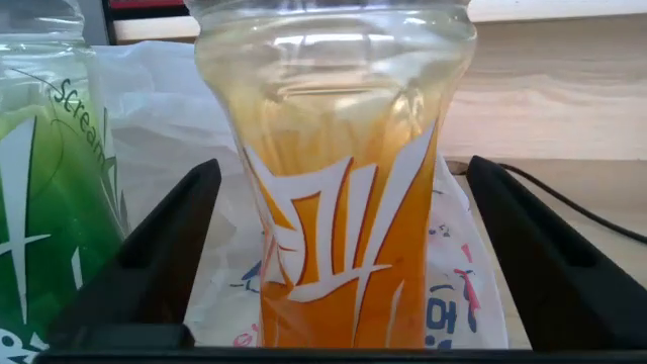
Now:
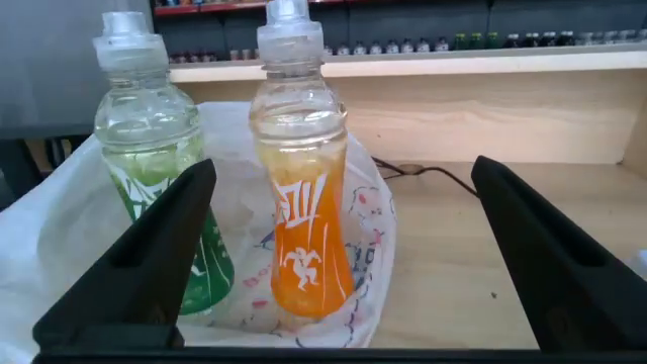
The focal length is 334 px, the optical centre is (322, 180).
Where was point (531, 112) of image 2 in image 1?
[624, 90]
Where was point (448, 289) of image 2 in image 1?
out of view
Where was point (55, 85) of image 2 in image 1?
out of view
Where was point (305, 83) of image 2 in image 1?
out of view
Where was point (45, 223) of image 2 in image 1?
out of view
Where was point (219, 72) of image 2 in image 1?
[190, 22]
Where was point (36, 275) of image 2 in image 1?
out of view
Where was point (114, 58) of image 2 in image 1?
out of view
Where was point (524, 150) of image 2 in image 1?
[608, 143]
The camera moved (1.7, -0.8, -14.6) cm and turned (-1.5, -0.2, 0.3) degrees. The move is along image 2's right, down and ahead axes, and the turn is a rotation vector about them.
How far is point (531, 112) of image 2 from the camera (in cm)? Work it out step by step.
Match in image 1: (624, 90)
Lens distortion: small
With the camera's turn undone = (624, 90) rotated by (1.5, 0.2, -0.3) degrees = (628, 79)
Shift in x = 628 − 531 = 97 px
Pixels from centre = 628 − 322 = 306 px
Depth = (focal length × move right − pixels from centre × move ahead) / shift = (334 × 1.7 − 306 × (-14.6)) / 97 = (567.8 − (-4467.6)) / 97 = 5035.4 / 97 = 51.9 cm
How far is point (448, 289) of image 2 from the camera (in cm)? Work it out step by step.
Match in image 1: out of view, so can't triangulate
Depth ≈ 30.1 cm
